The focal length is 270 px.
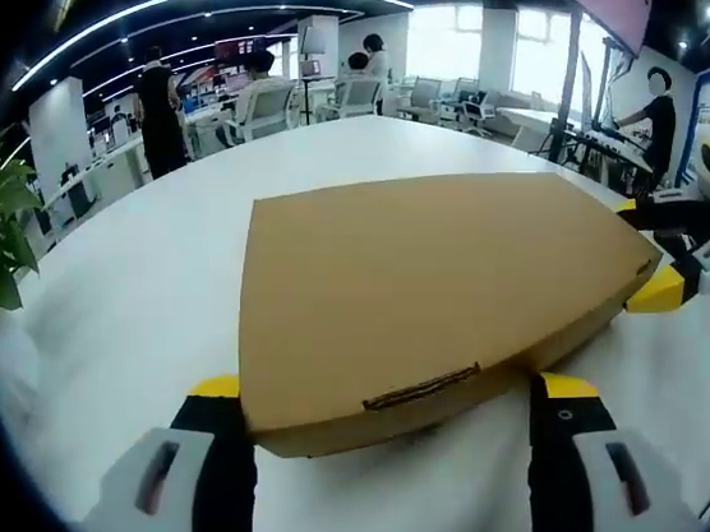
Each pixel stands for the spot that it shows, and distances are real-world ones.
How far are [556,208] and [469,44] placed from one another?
16.693ft

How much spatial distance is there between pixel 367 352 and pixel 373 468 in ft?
0.312

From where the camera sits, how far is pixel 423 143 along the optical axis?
23.41 inches

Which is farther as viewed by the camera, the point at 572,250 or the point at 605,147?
the point at 605,147

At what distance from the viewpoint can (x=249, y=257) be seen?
0.132 metres

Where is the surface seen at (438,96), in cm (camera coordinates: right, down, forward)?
(118.0, -254.9, 332.1)

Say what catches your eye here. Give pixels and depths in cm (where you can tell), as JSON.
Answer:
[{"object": "box", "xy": [430, 287], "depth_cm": 10.9}, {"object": "white counter", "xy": [130, 319]}]

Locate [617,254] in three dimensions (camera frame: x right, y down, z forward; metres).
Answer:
(0.173, -0.007, 0.116)

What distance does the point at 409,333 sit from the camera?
0.093 metres

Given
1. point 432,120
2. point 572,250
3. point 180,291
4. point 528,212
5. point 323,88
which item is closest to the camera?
point 572,250

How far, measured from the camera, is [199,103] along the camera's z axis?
3711mm

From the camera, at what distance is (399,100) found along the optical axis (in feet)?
11.793

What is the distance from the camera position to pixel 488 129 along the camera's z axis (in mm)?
3546

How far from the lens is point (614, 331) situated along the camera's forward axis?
164 millimetres

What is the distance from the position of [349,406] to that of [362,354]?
1.9cm

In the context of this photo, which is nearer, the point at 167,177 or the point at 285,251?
the point at 285,251

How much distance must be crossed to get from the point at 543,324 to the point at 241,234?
0.322 meters

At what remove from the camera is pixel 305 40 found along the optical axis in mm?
2304
